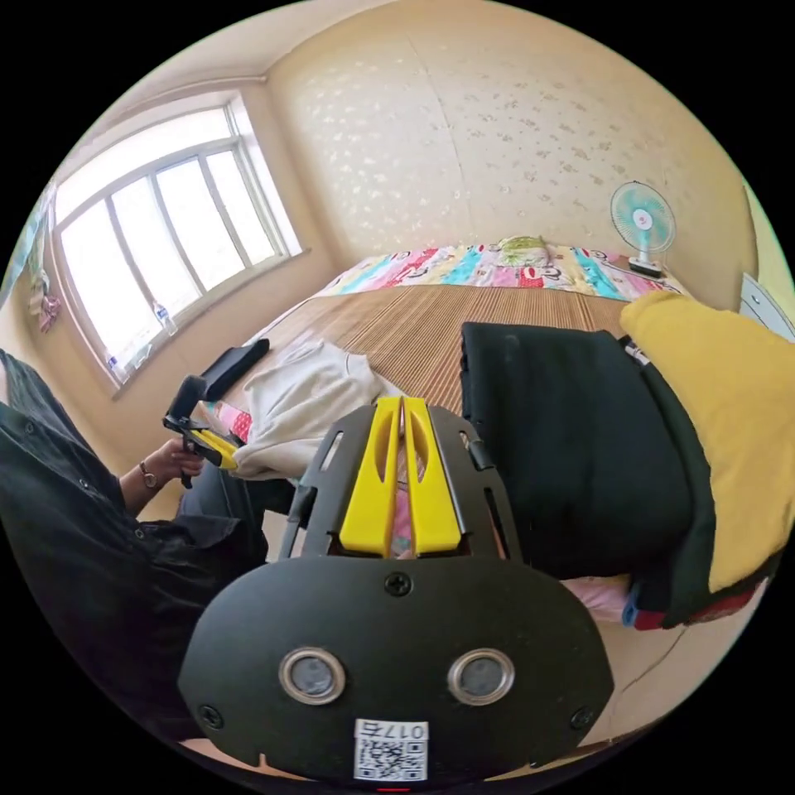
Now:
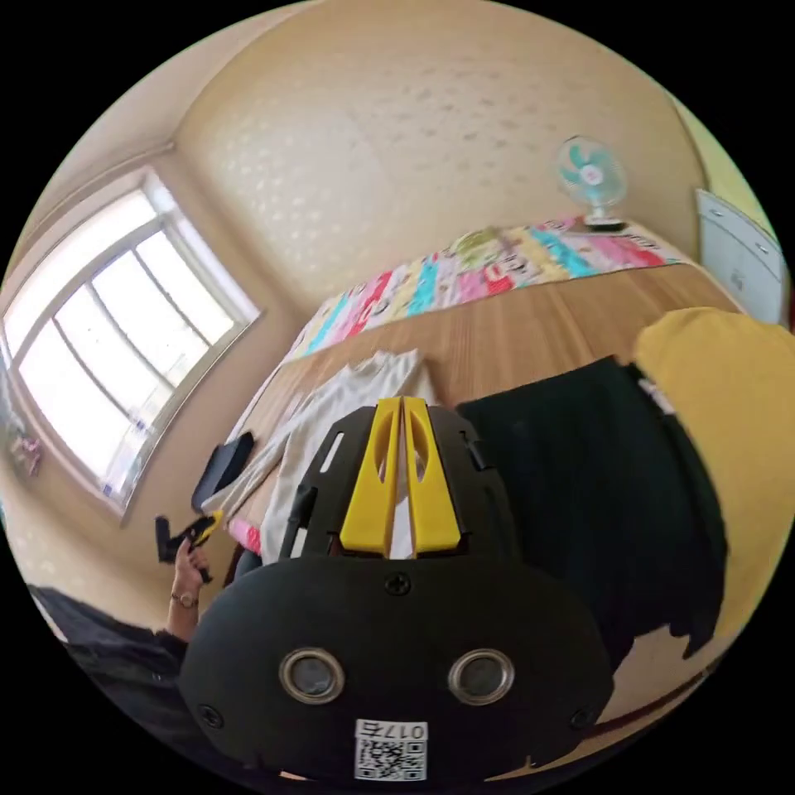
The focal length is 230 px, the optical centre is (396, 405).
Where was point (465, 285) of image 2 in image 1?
[501, 275]
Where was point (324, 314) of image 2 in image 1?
[363, 267]
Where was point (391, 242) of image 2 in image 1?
[446, 222]
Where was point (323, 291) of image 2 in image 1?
[369, 248]
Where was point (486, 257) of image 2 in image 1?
[527, 259]
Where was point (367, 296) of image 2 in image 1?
[408, 262]
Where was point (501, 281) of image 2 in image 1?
[533, 280]
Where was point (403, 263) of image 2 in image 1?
[450, 245]
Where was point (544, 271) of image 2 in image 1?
[575, 284]
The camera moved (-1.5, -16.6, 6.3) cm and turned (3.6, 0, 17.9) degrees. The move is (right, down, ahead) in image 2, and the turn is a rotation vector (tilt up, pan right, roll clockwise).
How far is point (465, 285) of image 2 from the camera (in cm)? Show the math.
In image 1: (501, 275)
Lens distortion: too large to triangulate
Depth ≈ 101.1 cm
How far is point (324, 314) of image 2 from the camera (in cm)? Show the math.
In image 1: (363, 267)
Lens distortion: too large to triangulate
Depth ≈ 178.9 cm
